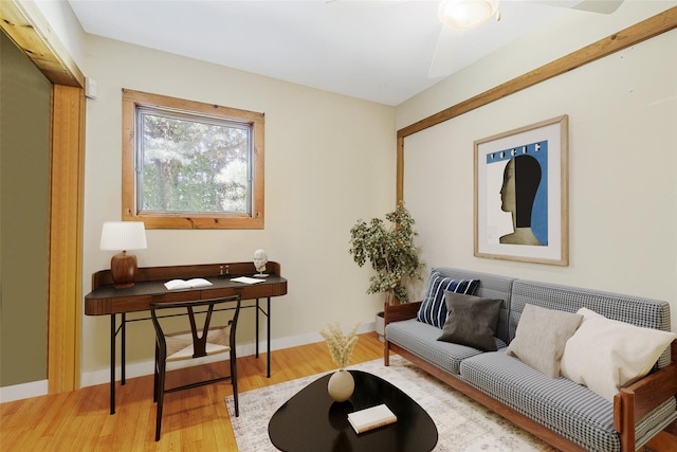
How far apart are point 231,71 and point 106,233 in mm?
1960

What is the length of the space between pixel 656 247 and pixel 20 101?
4.56 m

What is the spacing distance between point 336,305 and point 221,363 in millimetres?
1395

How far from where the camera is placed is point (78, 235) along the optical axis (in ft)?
8.20

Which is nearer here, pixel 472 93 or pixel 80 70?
pixel 80 70

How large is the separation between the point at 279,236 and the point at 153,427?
1.90m

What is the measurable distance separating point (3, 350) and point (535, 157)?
440 cm

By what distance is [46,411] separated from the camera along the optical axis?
2186 mm

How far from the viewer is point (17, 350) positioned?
90.8 inches

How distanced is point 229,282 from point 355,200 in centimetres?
184

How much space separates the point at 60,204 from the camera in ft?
7.93

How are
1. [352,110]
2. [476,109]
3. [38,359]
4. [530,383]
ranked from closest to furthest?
[530,383]
[38,359]
[476,109]
[352,110]

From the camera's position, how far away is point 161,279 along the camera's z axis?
2785 mm

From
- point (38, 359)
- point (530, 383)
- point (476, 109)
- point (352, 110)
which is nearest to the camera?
point (530, 383)

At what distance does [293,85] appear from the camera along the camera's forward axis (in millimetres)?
3443

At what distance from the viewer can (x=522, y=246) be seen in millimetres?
2607

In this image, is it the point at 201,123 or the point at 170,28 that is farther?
the point at 201,123

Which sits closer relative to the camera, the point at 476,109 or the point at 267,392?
the point at 267,392

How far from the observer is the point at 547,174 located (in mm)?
2432

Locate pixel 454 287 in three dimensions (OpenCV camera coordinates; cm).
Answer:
(104, 55, 274)

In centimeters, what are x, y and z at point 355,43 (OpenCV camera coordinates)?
(16, -163, 271)

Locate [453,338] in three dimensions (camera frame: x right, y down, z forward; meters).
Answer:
(0.90, 0.88, 2.39)

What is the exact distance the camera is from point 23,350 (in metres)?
2.33
